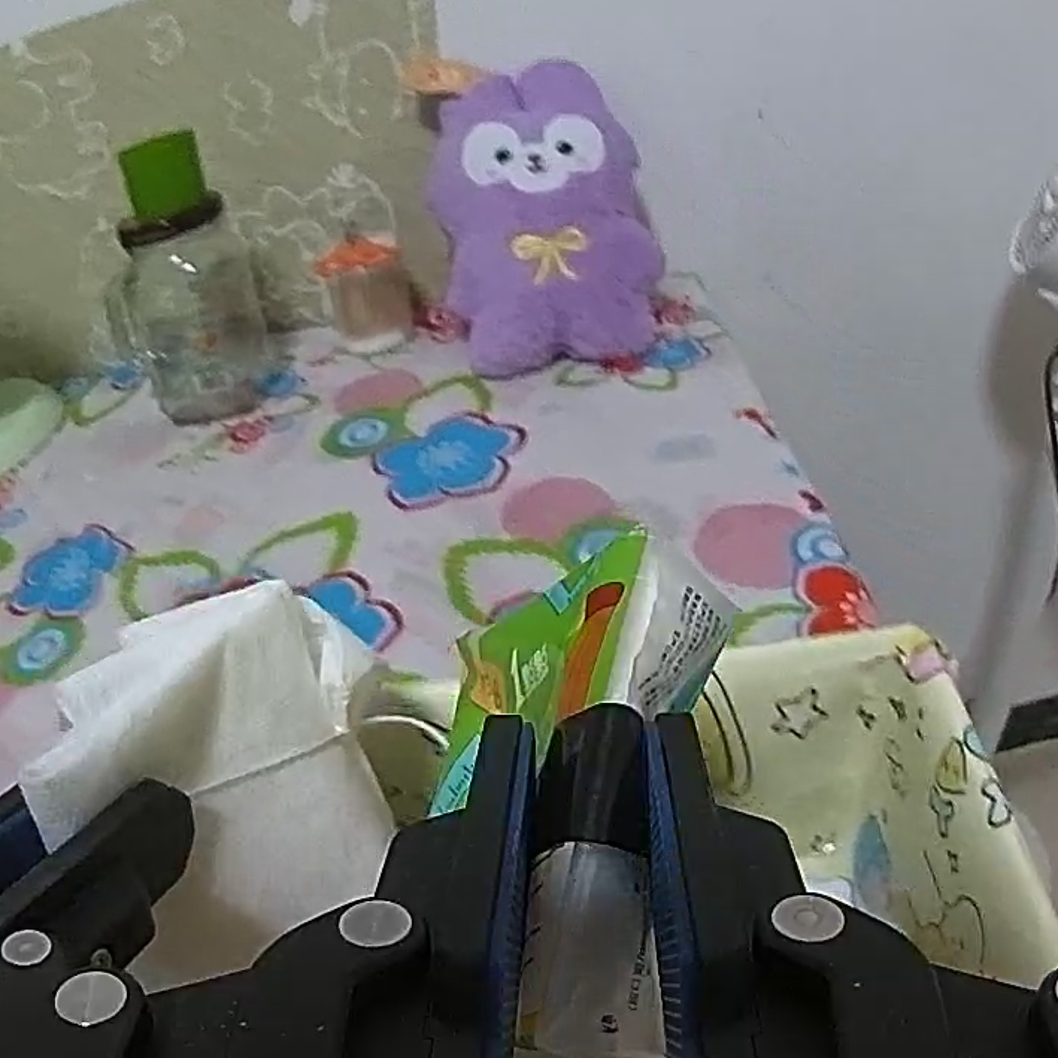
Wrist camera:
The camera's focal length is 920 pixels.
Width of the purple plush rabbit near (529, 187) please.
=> Approximately 12.2 cm.
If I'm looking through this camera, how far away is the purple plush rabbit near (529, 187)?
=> I'd say 54.2 cm.
